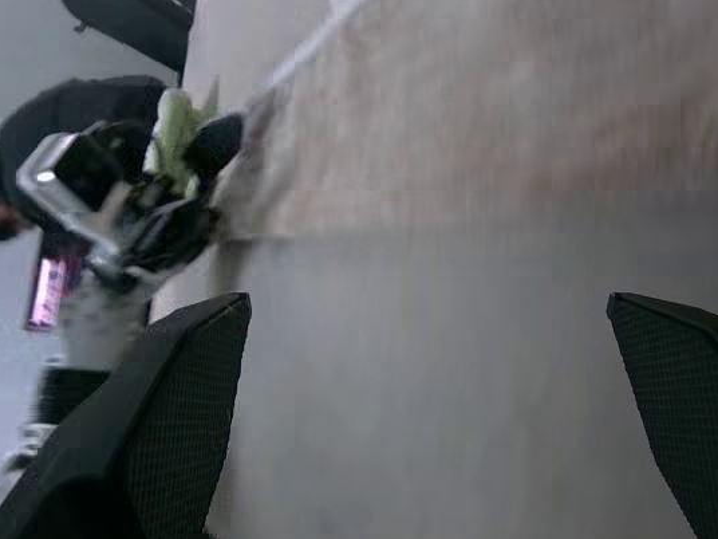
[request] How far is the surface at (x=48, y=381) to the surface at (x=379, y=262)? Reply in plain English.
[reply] In the real scene, the surface at (x=48, y=381) and the surface at (x=379, y=262) are separated by 311 mm, point to point.
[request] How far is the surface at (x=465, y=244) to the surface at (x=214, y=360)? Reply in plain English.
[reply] In the real scene, the surface at (x=465, y=244) and the surface at (x=214, y=360) are separated by 116 mm, point to point.
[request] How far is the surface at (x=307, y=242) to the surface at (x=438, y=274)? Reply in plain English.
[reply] In the real scene, the surface at (x=307, y=242) and the surface at (x=438, y=274) are separated by 108 mm, point to point.
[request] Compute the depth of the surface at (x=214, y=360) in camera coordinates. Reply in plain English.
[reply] From where the picture was taken, the surface at (x=214, y=360) is about 83 mm away.
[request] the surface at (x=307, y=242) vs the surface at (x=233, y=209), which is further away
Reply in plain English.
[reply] When the surface at (x=307, y=242) and the surface at (x=233, y=209) are compared by camera distance, the farther is the surface at (x=233, y=209).
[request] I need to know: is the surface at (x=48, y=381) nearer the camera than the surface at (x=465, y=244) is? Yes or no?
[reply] no
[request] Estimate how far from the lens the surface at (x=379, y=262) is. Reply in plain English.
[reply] The surface at (x=379, y=262) is at a depth of 223 mm.
